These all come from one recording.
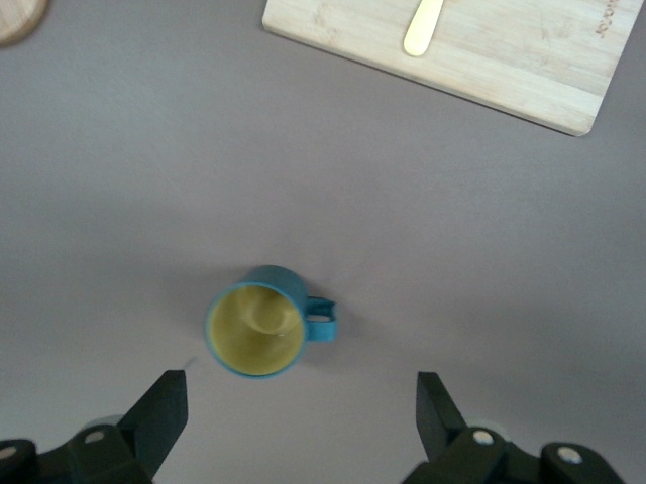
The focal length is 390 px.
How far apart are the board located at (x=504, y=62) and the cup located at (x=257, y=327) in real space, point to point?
13.7 in
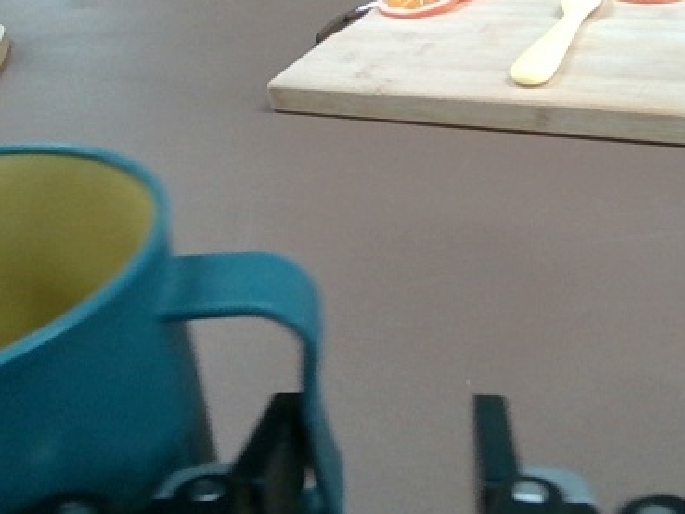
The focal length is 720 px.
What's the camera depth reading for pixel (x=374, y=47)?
16.6 in
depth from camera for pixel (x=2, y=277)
6.7 in
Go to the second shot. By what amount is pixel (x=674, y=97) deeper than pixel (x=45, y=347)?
8.0 in
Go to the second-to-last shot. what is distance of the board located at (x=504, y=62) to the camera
14.4 in
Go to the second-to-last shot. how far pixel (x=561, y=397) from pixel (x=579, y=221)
7.6 in
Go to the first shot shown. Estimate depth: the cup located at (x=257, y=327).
15.4 in
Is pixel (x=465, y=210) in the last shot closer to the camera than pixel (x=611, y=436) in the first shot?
yes
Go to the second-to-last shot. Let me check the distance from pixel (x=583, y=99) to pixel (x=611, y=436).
14.1 in
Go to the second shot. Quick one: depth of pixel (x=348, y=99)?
14.9 in
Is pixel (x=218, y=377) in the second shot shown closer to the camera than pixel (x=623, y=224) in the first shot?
yes
